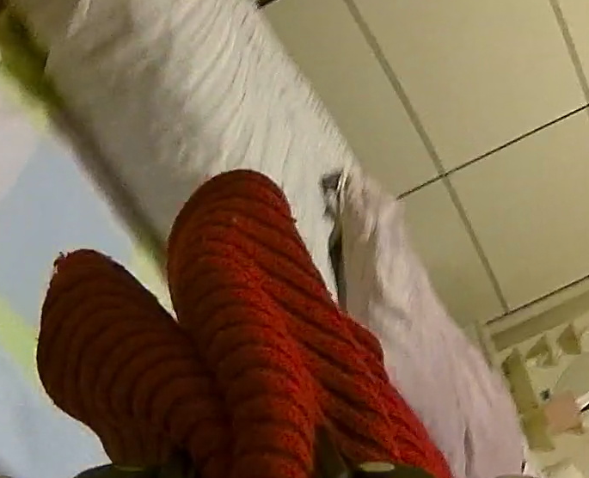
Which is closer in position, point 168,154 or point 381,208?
point 168,154

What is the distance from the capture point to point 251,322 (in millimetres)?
128

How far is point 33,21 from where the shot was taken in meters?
0.52

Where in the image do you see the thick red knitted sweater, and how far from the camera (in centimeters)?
[248,353], 12.3 centimeters

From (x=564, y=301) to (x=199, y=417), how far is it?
2.65 meters

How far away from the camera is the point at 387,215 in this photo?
978 millimetres

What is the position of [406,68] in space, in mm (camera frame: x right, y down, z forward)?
(359, -549, 2011)

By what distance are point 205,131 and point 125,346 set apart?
46.7 cm

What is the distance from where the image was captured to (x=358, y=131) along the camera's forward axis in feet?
7.08

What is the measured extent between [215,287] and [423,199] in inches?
86.41

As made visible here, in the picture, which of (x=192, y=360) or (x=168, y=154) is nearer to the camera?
(x=192, y=360)

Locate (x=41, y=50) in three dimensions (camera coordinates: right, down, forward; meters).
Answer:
(-0.225, -0.174, 0.536)

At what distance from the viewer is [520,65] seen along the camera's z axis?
6.575ft

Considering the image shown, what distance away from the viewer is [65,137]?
0.56 m

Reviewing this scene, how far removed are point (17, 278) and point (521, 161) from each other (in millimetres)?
2060

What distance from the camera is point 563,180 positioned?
2229mm

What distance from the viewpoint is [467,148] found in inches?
85.22

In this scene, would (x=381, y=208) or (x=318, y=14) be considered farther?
(x=318, y=14)
